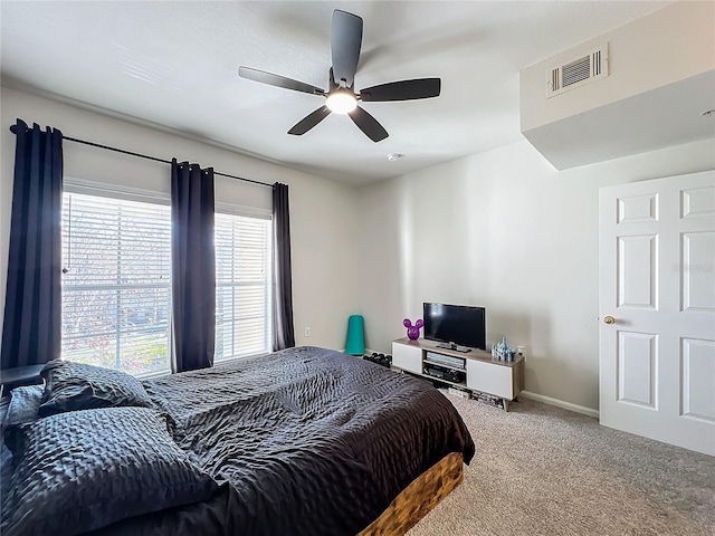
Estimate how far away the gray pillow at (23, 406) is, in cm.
134.9
